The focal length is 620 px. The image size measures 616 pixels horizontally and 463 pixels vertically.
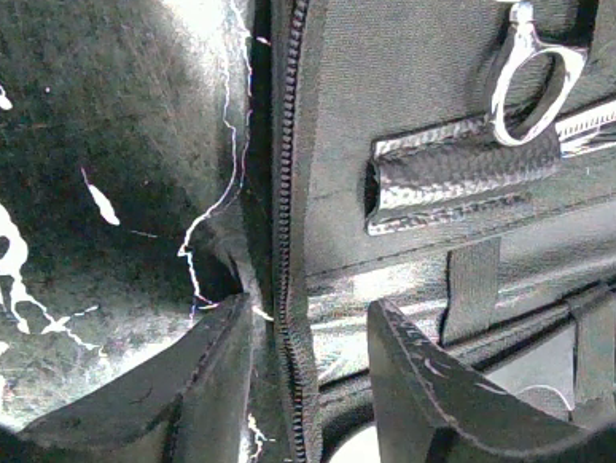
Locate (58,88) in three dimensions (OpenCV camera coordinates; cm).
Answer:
(-4.4, -2.5, 11.0)

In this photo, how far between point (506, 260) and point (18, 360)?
13.1 centimetres

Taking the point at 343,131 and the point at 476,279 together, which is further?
the point at 476,279

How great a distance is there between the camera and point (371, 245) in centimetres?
15.4

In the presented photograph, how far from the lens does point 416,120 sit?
0.468ft

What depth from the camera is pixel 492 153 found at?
0.153 meters

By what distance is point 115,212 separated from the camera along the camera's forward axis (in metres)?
0.126

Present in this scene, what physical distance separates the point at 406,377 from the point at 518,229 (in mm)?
98

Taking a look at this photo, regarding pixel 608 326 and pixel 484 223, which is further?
pixel 608 326

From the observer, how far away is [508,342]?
0.190 m

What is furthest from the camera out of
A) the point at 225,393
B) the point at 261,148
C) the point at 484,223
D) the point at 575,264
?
the point at 575,264

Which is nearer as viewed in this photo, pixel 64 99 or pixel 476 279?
pixel 64 99

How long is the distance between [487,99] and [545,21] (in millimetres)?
23

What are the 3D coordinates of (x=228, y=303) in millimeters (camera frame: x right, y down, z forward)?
(-17, 16, 136)

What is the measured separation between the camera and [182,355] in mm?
102

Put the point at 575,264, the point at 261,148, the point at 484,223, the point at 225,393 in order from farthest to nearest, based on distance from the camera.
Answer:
the point at 575,264
the point at 484,223
the point at 261,148
the point at 225,393

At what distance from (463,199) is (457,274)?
0.082ft

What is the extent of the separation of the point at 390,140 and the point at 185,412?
8.3 cm

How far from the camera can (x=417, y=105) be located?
14.1 cm

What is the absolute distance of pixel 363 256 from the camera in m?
0.154

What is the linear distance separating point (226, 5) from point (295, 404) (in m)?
0.097

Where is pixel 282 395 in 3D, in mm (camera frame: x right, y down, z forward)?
(-7, 46, 173)

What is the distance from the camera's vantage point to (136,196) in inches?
4.98
